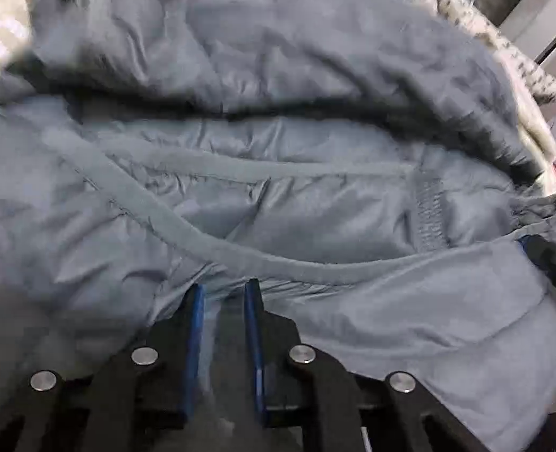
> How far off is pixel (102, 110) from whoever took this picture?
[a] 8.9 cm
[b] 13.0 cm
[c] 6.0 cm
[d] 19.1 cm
b
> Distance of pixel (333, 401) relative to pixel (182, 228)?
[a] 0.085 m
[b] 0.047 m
a
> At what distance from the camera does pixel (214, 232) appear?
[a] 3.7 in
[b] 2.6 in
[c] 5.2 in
c
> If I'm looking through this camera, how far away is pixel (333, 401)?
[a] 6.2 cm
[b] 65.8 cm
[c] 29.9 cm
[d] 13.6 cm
a
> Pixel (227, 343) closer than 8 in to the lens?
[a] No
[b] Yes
b
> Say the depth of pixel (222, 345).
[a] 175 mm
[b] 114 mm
b
